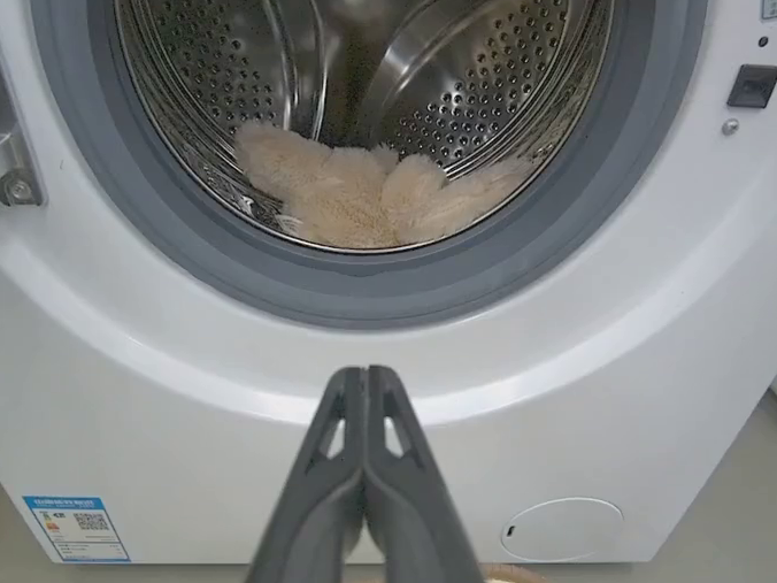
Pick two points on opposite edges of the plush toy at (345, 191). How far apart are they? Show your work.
True size ≈ 20.4 cm
Edge pixels: (248, 177), (486, 212)
Apparent size = √((486 - 248)² + (212 - 177)²) = 241 px
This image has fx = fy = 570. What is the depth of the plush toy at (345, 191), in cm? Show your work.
Depth = focal length · true size / apparent size = 570 · 20.4 / 241 = 48.2 cm
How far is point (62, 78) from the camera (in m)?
0.291
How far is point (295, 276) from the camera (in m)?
0.399
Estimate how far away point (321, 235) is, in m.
0.471
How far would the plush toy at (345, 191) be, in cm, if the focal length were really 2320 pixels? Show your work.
Depth = focal length · true size / apparent size = 2320 · 20.4 / 241 = 196.4 cm
